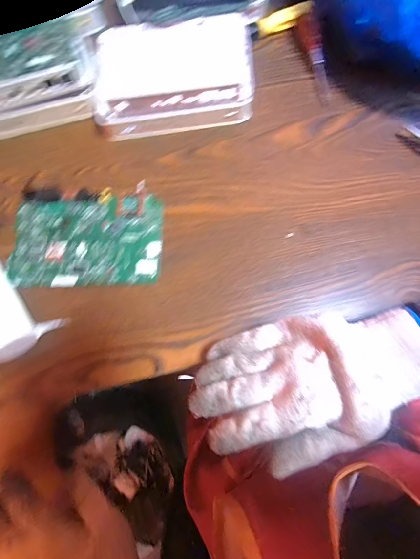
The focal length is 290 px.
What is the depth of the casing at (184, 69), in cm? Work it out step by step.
Edge pixels: (94, 82), (255, 82)
Actual size across the line of sight: about 19.8 cm
Size in pixels = 255 - 94 = 161 px
Distance from the camera = focal length * actual size / size in pixels = 290 * 19.8 / 161 = 35.7 cm
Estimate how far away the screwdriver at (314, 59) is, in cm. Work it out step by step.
Edge pixels: (311, 6), (328, 103)
Actual size across the line of sight: about 13.0 cm
Size in pixels = sqrt((328 - 311)^2 + (103 - 6)^2) = 98 px
Distance from the camera = focal length * actual size / size in pixels = 290 * 13.0 / 98 = 38.5 cm
